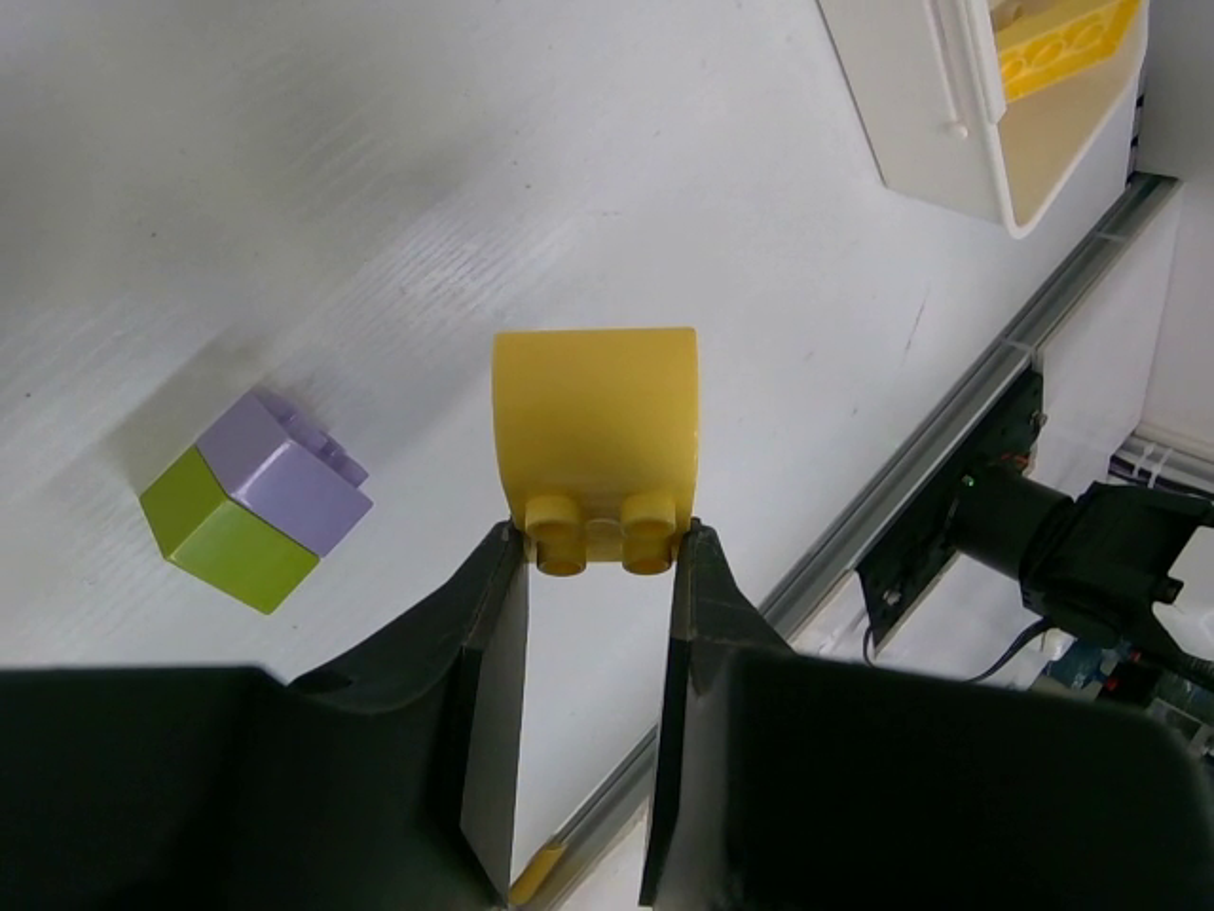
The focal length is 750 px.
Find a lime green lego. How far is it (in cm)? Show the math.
Position in the image: (209, 532)
Opposite edges: (156, 481), (285, 596)
Size in pixels = √((285 - 156)² + (596 - 481)²) = 173 px
Actual size ≈ 4.2 cm
Depth = focal length × actual size / size in pixels = 750 × 4.2 / 173 = 18.2 cm
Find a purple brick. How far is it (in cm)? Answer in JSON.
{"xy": [275, 464], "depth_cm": 17.1}
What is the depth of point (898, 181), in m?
0.312
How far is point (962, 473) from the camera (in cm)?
48.3
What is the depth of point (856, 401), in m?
0.385
